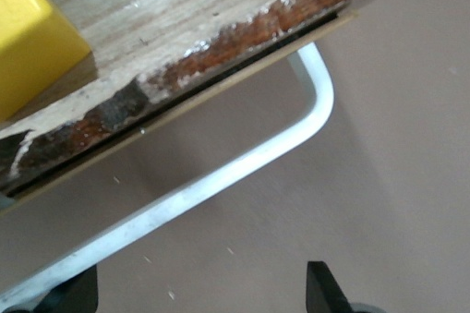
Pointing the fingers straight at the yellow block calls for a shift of 5 centimeters left and 10 centimeters up.
